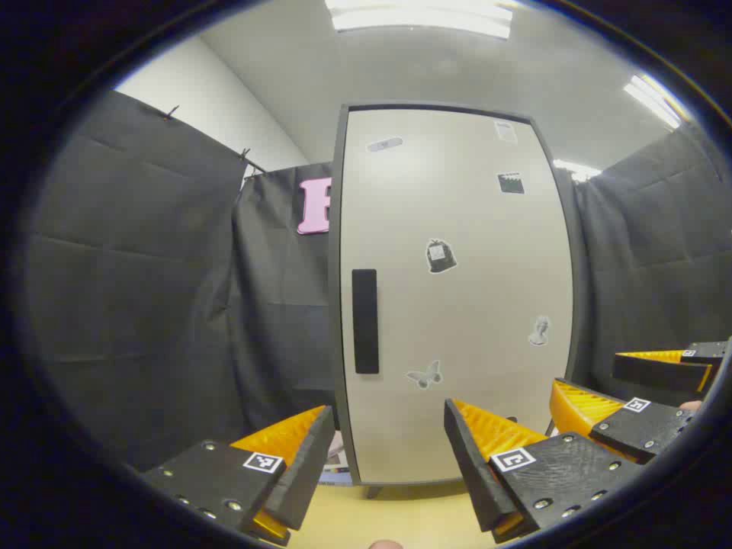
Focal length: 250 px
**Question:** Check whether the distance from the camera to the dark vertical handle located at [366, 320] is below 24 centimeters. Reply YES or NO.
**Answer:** NO

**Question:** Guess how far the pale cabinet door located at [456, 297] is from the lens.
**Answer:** approximately 32.5 centimeters

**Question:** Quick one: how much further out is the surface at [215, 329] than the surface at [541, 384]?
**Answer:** approximately 64.1 centimeters

